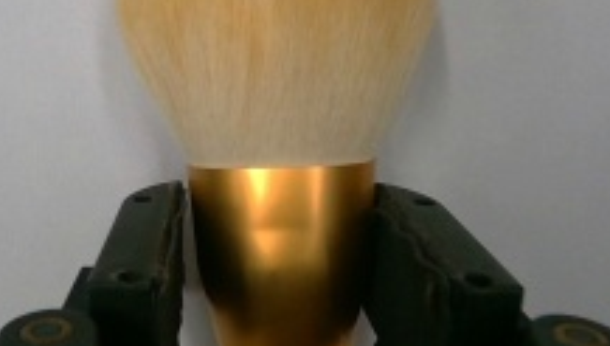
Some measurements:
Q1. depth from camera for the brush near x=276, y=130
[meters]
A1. 0.077 m

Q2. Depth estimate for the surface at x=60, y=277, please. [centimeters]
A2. 10.8 cm

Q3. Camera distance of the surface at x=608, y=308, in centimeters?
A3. 12.9 cm

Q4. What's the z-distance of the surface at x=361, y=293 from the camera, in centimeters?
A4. 9.0 cm

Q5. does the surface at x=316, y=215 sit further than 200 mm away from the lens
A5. no

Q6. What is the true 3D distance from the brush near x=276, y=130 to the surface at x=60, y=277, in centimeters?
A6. 5.7 cm

